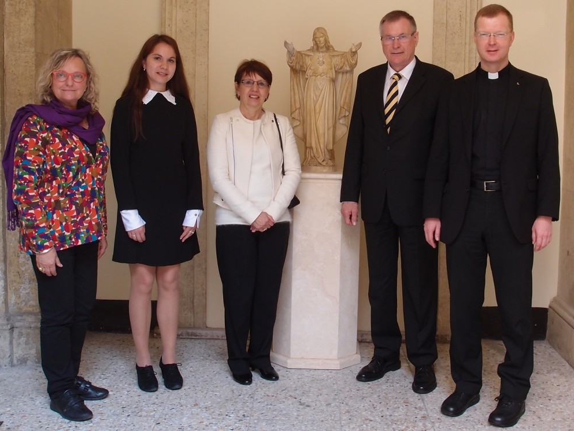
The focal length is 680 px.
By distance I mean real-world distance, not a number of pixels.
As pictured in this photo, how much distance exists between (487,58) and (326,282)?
5.20ft

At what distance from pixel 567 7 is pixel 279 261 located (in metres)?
2.62

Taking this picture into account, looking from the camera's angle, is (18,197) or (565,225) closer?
(18,197)

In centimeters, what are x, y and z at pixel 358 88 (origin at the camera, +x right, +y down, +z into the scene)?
(41, -73, 387)

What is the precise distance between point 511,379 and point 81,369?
2.40m

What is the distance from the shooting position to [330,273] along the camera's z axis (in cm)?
402

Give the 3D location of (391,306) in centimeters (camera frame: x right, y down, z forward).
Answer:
(60, 53, 391)

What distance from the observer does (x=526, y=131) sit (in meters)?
3.17

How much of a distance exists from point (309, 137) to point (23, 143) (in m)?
1.68

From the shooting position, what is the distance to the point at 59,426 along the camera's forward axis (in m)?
3.23

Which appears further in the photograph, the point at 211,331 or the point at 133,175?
the point at 211,331

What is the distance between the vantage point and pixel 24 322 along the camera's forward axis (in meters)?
4.04

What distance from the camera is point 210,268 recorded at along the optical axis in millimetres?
4791

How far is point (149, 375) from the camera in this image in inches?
146

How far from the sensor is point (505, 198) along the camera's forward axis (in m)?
3.18

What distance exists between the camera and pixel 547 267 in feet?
15.4

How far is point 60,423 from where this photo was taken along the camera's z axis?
3.26 meters

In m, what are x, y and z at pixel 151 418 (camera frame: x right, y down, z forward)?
(-0.66, 0.99, 3.32)

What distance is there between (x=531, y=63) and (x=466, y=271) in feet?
6.28

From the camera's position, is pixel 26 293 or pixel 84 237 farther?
pixel 26 293

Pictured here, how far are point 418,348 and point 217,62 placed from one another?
2.34 meters
